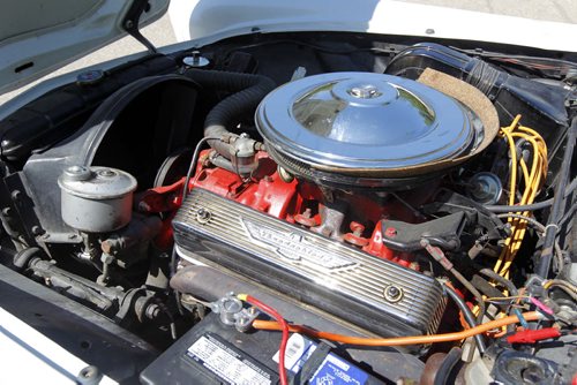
Q1. The air cleaner lid seen at 362,123: how long, in m?
A1. 0.4 m

Q2. From where this photo was taken, how far away is the aluminum valve cover seen at 307,266, in m?
A2. 1.3 m

